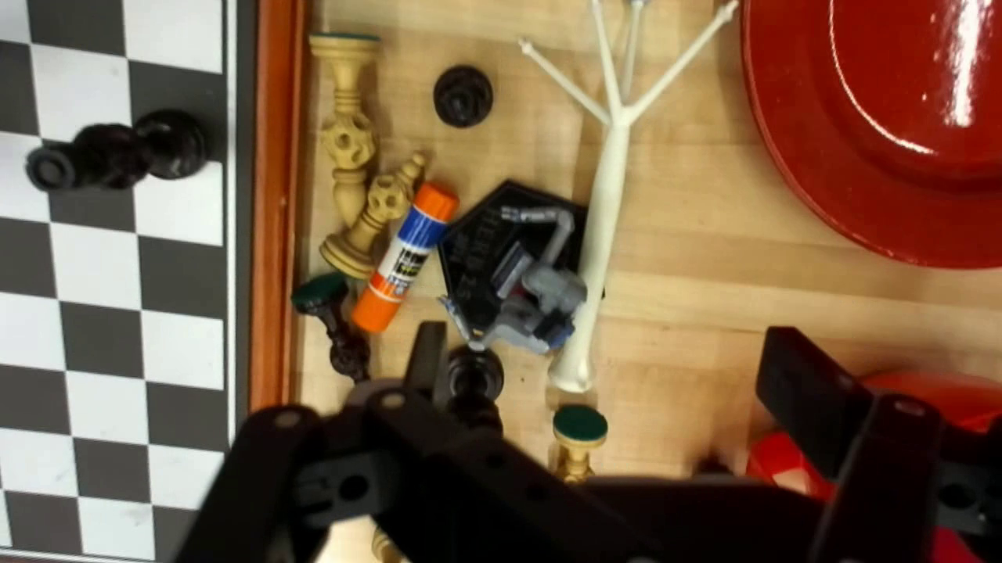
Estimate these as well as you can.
Question: Can you estimate how long the glue stick at (405,258) is? Answer in metres.
Answer: 0.082 m

Question: To grasp the glue stick at (405,258), what opening width is needed? Answer in metres.
Answer: 0.018 m

Question: how far away is the red plate at (861,172) from the camera in this shot
Answer in metres.
Answer: 0.275 m

